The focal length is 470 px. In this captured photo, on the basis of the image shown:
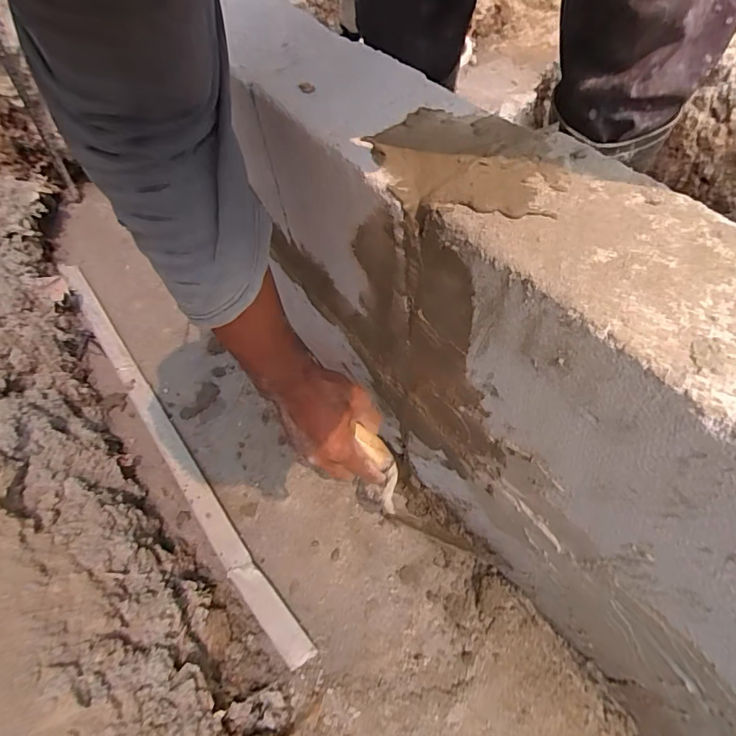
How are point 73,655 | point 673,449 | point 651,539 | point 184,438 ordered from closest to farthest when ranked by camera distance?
point 673,449, point 651,539, point 73,655, point 184,438

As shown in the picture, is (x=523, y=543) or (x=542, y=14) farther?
(x=542, y=14)

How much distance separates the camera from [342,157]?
0.949 ft

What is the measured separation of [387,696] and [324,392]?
31.6 centimetres

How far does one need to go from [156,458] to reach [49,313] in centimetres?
29.2

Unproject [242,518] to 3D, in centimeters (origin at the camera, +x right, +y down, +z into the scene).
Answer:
(-15.8, 19.0, 58.7)

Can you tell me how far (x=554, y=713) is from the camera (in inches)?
17.68

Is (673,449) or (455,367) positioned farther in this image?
(455,367)

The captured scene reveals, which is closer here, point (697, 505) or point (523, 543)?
point (697, 505)

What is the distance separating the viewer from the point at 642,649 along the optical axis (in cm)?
31.7

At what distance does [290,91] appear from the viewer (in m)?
0.333

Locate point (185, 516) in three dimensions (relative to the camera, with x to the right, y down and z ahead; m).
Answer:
(-0.227, 0.184, 0.580)

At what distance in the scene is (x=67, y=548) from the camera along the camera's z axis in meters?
0.432

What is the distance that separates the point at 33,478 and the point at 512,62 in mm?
1385

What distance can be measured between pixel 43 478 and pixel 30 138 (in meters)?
0.686

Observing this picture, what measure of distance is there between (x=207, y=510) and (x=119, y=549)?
124 millimetres

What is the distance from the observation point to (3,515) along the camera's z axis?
417 mm

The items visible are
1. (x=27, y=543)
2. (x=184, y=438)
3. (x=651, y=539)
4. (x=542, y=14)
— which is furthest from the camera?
(x=542, y=14)

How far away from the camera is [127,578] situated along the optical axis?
17.58 inches

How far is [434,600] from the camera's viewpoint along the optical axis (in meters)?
0.516

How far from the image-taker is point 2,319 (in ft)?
1.990

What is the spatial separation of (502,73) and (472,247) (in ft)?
4.091

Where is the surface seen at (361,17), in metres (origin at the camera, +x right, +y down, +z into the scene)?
(-0.006, -0.342, 0.455)
